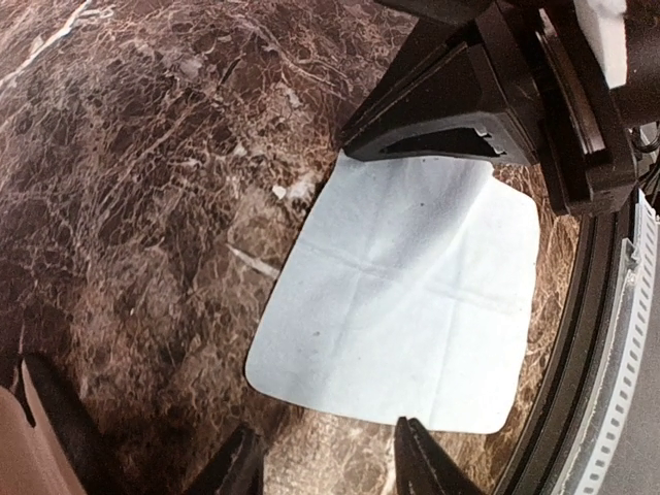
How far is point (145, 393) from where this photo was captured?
11.8cm

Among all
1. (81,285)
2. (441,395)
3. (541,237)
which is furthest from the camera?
(541,237)

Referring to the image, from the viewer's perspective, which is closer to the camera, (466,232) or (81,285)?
(81,285)

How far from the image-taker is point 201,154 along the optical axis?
140 millimetres

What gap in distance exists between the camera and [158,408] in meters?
0.118

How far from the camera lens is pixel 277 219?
0.144 metres

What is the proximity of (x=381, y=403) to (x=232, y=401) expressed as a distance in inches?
2.46

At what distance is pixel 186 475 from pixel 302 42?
20.9cm

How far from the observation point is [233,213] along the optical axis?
139mm

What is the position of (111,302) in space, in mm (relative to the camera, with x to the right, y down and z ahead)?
(-82, 21, 121)

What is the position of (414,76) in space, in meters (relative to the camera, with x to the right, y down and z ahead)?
(0.031, -0.057, 0.105)

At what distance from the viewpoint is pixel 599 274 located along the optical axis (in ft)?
0.637

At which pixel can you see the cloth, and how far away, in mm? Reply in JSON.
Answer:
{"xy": [402, 299], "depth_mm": 152}

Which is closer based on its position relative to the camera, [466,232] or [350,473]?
[350,473]

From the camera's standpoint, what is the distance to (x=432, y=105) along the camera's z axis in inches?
3.91

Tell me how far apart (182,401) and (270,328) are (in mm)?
46

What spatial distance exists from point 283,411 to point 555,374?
6.29 inches

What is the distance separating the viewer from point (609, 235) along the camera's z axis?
0.674 feet
